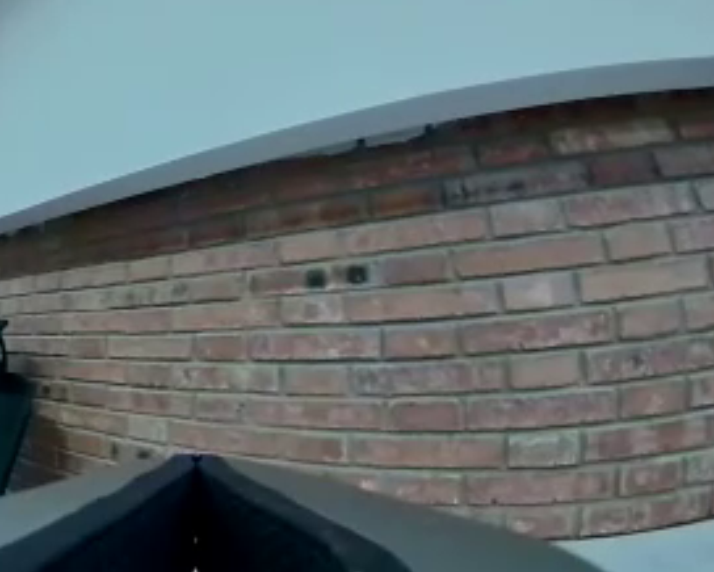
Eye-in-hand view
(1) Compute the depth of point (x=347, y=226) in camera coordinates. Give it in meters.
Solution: It's about 0.690 m away.
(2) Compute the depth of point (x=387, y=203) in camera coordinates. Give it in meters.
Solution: It's about 0.684 m away.
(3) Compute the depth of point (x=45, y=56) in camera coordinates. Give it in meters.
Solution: It's about 0.738 m away.
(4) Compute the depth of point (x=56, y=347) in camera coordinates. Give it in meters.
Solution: It's about 0.779 m away.
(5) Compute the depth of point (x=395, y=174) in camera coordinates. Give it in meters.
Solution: It's about 0.685 m away.
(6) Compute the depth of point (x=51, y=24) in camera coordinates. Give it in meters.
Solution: It's about 0.752 m away.
